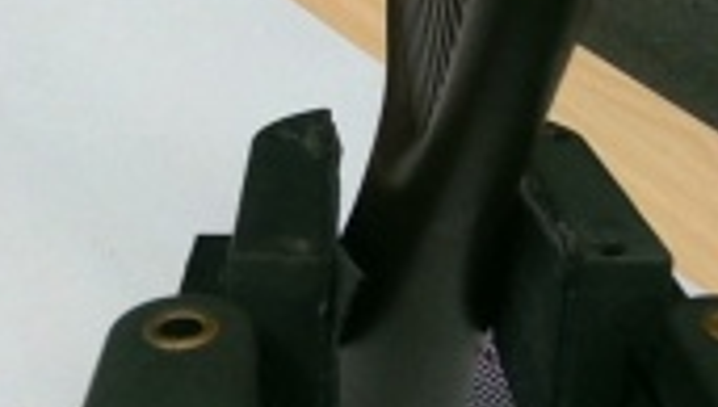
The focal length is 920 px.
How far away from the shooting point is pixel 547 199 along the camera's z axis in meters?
0.087

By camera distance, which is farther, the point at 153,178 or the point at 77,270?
the point at 153,178

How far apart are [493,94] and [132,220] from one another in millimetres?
255

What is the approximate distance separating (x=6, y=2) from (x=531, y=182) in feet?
1.104

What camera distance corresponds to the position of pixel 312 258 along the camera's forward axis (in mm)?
77

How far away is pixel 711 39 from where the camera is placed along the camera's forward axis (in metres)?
1.401

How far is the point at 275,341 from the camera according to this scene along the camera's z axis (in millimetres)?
78

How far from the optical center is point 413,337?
9.5 cm

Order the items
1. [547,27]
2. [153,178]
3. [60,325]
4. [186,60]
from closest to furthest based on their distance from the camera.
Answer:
[547,27] < [60,325] < [153,178] < [186,60]

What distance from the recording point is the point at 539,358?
84mm

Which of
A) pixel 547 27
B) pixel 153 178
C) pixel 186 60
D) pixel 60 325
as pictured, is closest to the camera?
pixel 547 27

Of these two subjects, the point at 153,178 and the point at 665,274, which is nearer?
the point at 665,274

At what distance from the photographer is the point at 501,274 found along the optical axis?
0.304 ft

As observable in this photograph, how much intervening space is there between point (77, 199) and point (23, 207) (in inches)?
0.72

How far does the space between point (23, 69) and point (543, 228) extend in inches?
12.22

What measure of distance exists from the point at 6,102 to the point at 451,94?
0.299 meters

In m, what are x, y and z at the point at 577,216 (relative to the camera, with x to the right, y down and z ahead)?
(0.020, 0.001, 0.083)

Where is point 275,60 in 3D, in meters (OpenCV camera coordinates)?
(-0.034, -0.058, 0.368)

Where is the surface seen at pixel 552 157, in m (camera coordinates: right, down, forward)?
(0.020, -0.005, 0.095)

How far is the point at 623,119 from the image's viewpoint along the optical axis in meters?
0.396

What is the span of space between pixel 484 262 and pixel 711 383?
1.07 inches

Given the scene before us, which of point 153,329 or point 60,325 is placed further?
point 60,325

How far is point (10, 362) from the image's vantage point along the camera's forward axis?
277mm
